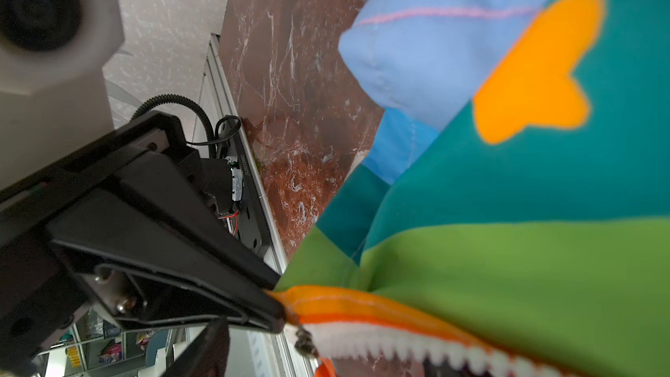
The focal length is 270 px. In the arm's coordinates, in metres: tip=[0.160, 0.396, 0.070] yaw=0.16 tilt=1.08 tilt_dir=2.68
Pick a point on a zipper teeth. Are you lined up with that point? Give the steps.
Zipper teeth: at (340, 339)
Where the gripper would land if lowered straight down: (423, 294)
Offset right in the picture ≈ 0.019 m (as if seen from straight overhead; perspective puts the point's pixel left of the landing spot)
Offset up in the picture ≈ 0.006 m (as if seen from straight overhead; perspective puts the point's pixel below the landing spot)
Picture right, in the arm's axes = (cos(yaw), sin(yaw)) = (cos(0.16), sin(0.16)) = (0.987, 0.159)
Picture up, in the arm's axes = (-sin(yaw), cos(yaw)) = (-0.159, 0.987)
Move = offset right * picture right + offset up * picture up = 0.019 * (0.987, 0.159) + 0.006 * (-0.159, 0.987) = (0.018, 0.009) m
New position = tip + move = (0.160, 0.396) + (0.018, 0.009) = (0.178, 0.405) m
Distance to move = sqrt(0.018^2 + 0.009^2) = 0.02012 m
Lined up (within 0.02 m)? 0.02012 >= 0.02, so no
